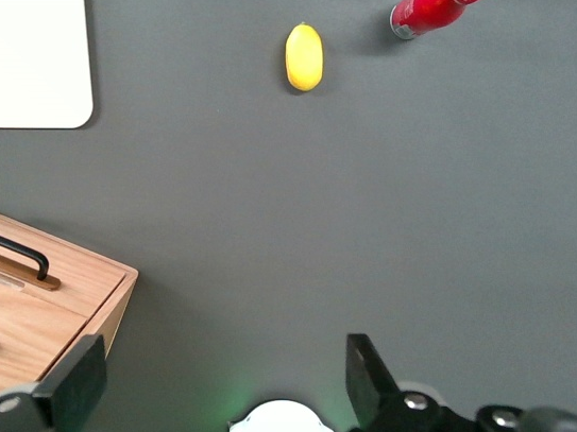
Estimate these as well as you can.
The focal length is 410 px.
**Question:** Dragging the mouse pointer from the bottle at x=437, y=4 to the yellow lemon in this image, which way would it move, left or right?
**Answer:** Left.

**Question:** After turning the image a quarter turn counterclockwise, would the bottle at x=437, y=4 sit above or below the yellow lemon?
**Answer:** Above.

